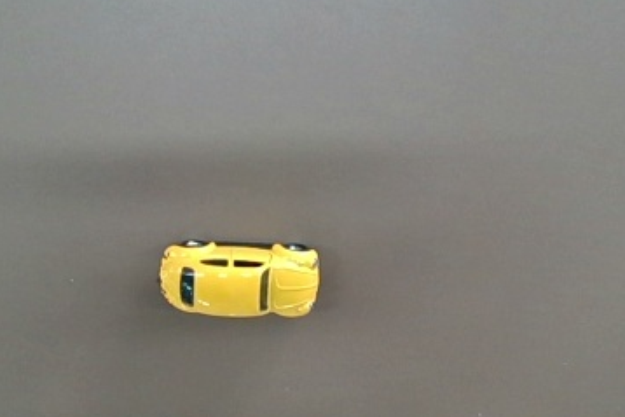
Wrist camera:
Q1. What size is the yellow beetle car along its longest edge?
A1. 10.2 centimetres

Q2. From this vantage point, how far off is the yellow beetle car?
A2. 41.7 centimetres

Q3. Could you tell me the width of the yellow beetle car?
A3. 4.6 centimetres

